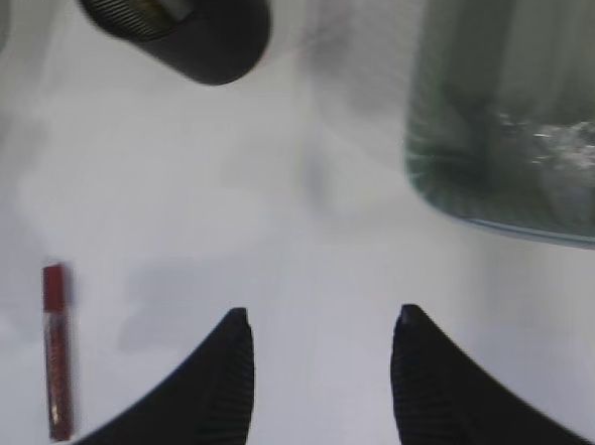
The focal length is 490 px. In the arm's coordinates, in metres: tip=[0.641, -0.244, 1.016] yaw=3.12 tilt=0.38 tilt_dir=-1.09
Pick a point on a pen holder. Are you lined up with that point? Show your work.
Pen holder: pixel (203, 28)
Where the gripper would land: (374, 224)
Gap right in the picture ≈ -0.089 m
Gap up in the picture ≈ 0.113 m
Picture right, in the arm's axes = (cos(yaw), sin(yaw)) = (cos(3.12), sin(3.12)) = (-1.000, 0.022)
Picture up, in the arm's axes = (-sin(yaw), cos(yaw)) = (-0.022, -1.000)
Move = gap right × picture right + gap up × picture up = -0.089 × (-1.000, 0.022) + 0.113 × (-0.022, -1.000) = (0.087, -0.115) m
Target = tip + move = (0.641, -0.244) + (0.087, -0.115) = (0.728, -0.359) m
Distance to move = √(0.087² + (-0.115)²) = 0.144 m
Lined up (within 0.02 m)? 0.144 ≥ 0.02, so no
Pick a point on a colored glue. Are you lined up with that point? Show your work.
Colored glue: pixel (56, 350)
Where the gripper would land: (374, 224)
Gap right in the picture ≈ -0.234 m
Gap up in the picture ≈ -0.097 m
Picture right, in the arm's axes = (cos(yaw), sin(yaw)) = (cos(3.12), sin(3.12)) = (-1.000, 0.022)
Picture up, in the arm's axes = (-sin(yaw), cos(yaw)) = (-0.022, -1.000)
Move = gap right × picture right + gap up × picture up = -0.234 × (-1.000, 0.022) + (-0.097) × (-0.022, -1.000) = (0.236, 0.092) m
Target = tip + move = (0.641, -0.244) + (0.236, 0.092) = (0.877, -0.152) m
Distance to move = √(0.236² + 0.092²) = 0.253 m
Lined up (within 0.02 m)? 0.253 ≥ 0.02, so no
